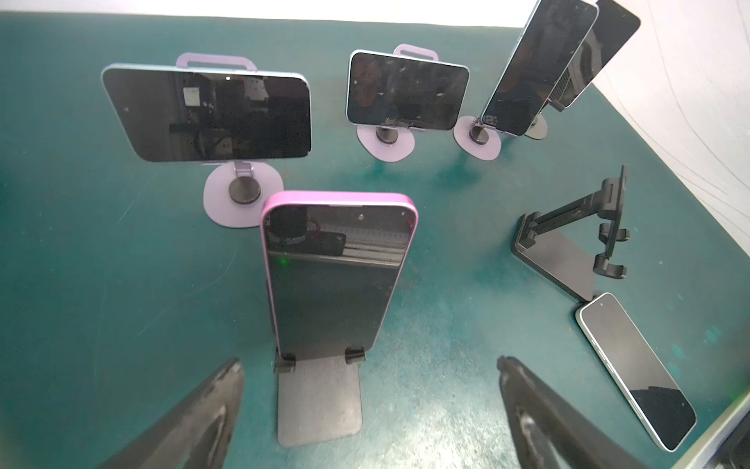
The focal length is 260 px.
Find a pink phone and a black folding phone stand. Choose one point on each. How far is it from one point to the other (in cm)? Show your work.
Pink phone: at (337, 238), depth ~ 12.4 cm
Black folding phone stand: at (543, 248), depth ~ 35.7 cm
Difference in the image plane ~ 25.1 cm
Depth difference = 35.7 - 12.4 = 23.3 cm
Total distance = sqrt(difference in the image plane**2 + depth difference**2) = sqrt(25.1**2 + 23.3**2) = 34.2 cm
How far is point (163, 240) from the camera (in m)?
0.260
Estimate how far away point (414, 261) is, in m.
0.313
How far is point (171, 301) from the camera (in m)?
0.240
